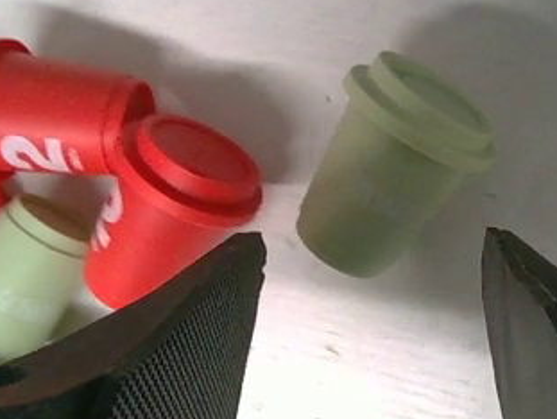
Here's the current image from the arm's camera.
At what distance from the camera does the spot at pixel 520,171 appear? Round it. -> Approximately 6 inches.
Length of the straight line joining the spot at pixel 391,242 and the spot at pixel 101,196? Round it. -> My estimate is 3 inches.
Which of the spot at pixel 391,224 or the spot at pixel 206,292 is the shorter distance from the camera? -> The closer one is the spot at pixel 206,292.
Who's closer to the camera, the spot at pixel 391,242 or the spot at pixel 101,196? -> The spot at pixel 391,242 is nearer.
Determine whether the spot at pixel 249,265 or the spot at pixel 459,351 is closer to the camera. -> That's the spot at pixel 249,265.
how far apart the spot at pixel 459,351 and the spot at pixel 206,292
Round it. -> Somewhere around 3 inches.
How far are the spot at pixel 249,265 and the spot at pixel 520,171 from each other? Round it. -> They're about 3 inches apart.
